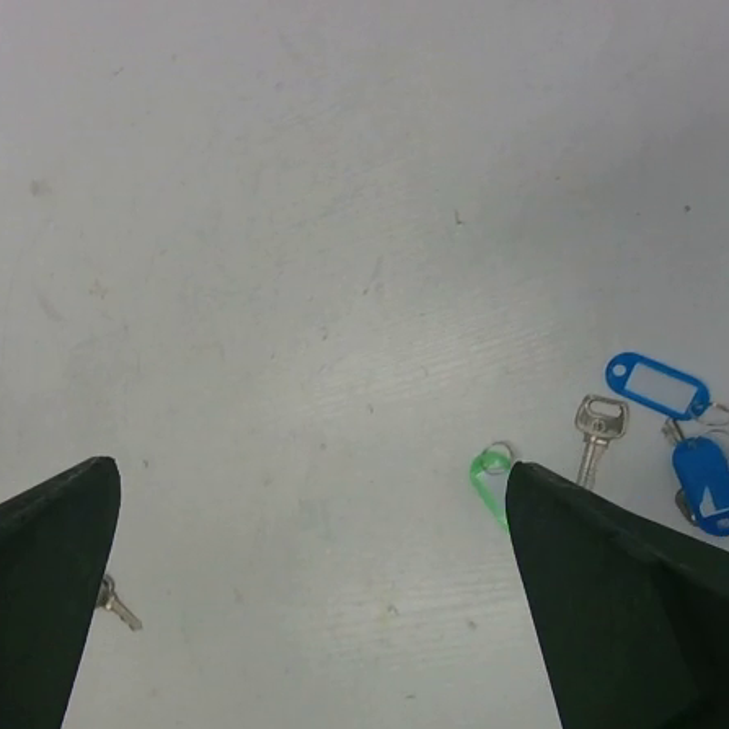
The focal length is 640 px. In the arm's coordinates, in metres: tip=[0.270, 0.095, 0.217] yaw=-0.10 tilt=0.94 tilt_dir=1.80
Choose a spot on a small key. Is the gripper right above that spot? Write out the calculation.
Small key: pixel (600, 419)
Going straight down, the gripper lands at: (480, 426)
Gap right in the image ≈ 0.061 m
Gap up in the image ≈ 0.005 m
Image right, in the arm's axes = (cos(yaw), sin(yaw)) = (cos(-0.10), sin(-0.10)) = (0.995, -0.100)
Image up, in the arm's axes = (-sin(yaw), cos(yaw)) = (0.100, 0.995)
Move = gap right × image right + gap up × image up = 0.061 × (0.995, -0.100) + 0.005 × (0.100, 0.995) = (0.061, -0.001) m
Goal = tip + move = (0.270, 0.095) + (0.061, -0.001) = (0.331, 0.094) m
Length of the move = √(0.061² + (-0.001)²) = 0.061 m
Lined up (within 0.02 m)? 0.061 ≥ 0.02, so no
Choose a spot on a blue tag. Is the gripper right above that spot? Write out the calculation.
Blue tag: pixel (710, 490)
Going straight down, the gripper lands at: (480, 426)
Gap right in the image ≈ 0.109 m
Gap up in the image ≈ -0.026 m
Image right, in the arm's axes = (cos(yaw), sin(yaw)) = (cos(-0.10), sin(-0.10)) = (0.995, -0.100)
Image up, in the arm's axes = (-sin(yaw), cos(yaw)) = (0.100, 0.995)
Move = gap right × image right + gap up × image up = 0.109 × (0.995, -0.100) + (-0.026) × (0.100, 0.995) = (0.106, -0.037) m
Goal = tip + move = (0.270, 0.095) + (0.106, -0.037) = (0.376, 0.058) m
Length of the move = √(0.106² + (-0.037)²) = 0.112 m
Lined up (within 0.02 m)? 0.112 ≥ 0.02, so no
